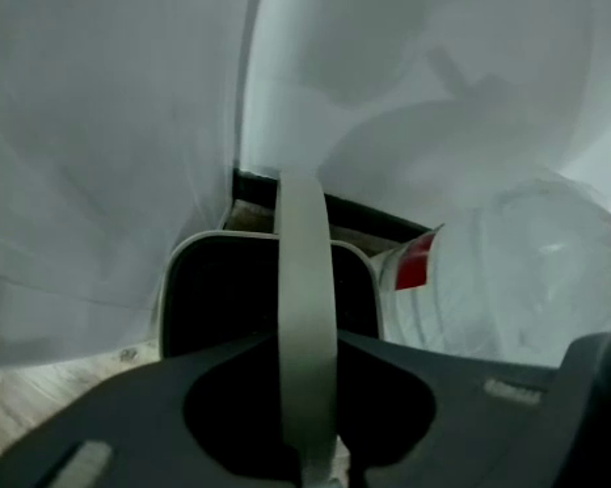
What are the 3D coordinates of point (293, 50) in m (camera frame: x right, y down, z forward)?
(-0.012, -0.202, 0.152)

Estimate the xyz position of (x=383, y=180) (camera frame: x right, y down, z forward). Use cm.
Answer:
(13.9, -11.2, 32.7)

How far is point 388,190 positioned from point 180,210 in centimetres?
34.1

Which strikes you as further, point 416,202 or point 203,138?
point 416,202

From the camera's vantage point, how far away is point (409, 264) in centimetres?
24.7

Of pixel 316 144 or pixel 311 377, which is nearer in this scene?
pixel 311 377

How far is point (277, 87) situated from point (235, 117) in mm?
75

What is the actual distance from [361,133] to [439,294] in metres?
0.231

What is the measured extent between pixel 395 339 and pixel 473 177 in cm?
30.2

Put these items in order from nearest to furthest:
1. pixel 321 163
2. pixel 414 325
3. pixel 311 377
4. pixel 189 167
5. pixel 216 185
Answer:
pixel 311 377 < pixel 189 167 < pixel 414 325 < pixel 216 185 < pixel 321 163

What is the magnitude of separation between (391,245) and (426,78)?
0.425 meters

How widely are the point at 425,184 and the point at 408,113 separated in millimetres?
154

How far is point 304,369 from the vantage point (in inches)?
3.11

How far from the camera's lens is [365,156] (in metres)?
0.284

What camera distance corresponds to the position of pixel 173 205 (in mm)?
155

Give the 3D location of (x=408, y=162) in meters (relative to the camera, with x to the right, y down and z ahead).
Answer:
(0.165, -0.129, 0.279)

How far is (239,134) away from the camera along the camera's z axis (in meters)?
0.264

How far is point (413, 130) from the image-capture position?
22.6 cm

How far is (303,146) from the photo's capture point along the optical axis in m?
0.280

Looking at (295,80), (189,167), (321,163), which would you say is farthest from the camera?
(321,163)

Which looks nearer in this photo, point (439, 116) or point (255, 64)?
point (255, 64)

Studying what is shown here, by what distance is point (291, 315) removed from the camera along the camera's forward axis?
82 mm

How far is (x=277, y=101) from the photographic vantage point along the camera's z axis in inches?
8.36
